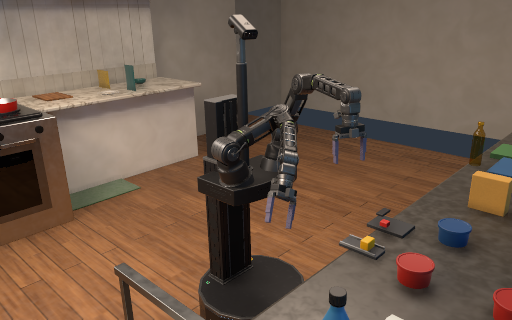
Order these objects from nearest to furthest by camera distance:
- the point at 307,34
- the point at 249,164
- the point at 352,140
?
1. the point at 249,164
2. the point at 352,140
3. the point at 307,34

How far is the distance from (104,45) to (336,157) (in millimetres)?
3836

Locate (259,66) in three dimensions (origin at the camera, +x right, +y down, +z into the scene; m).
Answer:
(0.061, -1.638, 7.536)

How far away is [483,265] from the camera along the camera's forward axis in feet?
4.313

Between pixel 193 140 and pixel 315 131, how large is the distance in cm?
194.6

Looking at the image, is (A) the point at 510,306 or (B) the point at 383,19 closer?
(A) the point at 510,306

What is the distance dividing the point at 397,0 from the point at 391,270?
18.865 ft

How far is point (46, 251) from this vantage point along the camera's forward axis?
10.598ft

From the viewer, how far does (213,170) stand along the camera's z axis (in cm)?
218.0

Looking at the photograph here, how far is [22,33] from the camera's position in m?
4.153

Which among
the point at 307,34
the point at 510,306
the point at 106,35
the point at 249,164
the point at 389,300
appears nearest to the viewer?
the point at 510,306

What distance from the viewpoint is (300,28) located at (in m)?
7.440

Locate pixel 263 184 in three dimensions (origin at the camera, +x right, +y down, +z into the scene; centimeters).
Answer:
(3.5, 11.4, 199.7)

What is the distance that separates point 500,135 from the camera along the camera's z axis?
5.665 meters

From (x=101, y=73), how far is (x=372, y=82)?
409.9 cm

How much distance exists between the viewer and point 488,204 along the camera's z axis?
1637mm

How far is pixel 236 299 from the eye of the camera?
2.245 metres

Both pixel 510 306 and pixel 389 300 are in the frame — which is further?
pixel 389 300

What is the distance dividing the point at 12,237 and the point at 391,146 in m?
4.291

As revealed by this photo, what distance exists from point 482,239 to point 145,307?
192.6 centimetres

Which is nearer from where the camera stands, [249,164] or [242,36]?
[242,36]

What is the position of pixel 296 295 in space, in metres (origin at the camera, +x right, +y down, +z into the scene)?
(0.113, 0.377, 1.196)

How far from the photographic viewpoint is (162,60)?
5.487m
